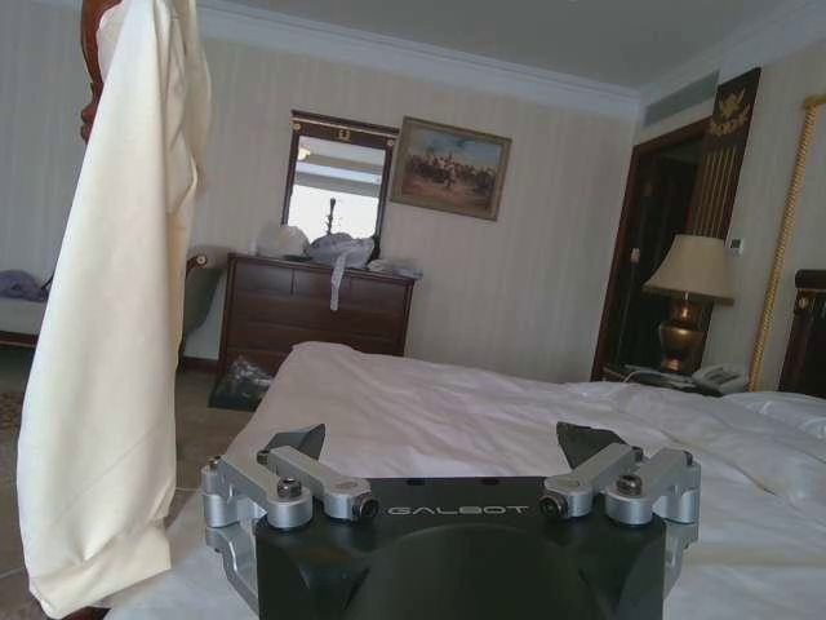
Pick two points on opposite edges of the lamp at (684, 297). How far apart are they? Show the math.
Real size ≈ 57.0 cm
Edges: (659, 337), (721, 241)
Apparent size = √((721 − 659)² + (337 − 241)²) = 114 px
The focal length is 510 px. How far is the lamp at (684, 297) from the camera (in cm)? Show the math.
Distance from the camera = focal length × real size / apparent size = 510 × 57.0 / 114 = 255.0 cm
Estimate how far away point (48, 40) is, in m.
3.310
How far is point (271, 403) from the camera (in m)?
1.096
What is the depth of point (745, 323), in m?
2.546
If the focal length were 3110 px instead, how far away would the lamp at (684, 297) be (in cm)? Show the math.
Distance from the camera = focal length × real size / apparent size = 3110 × 57.0 / 114 = 1555.0 cm
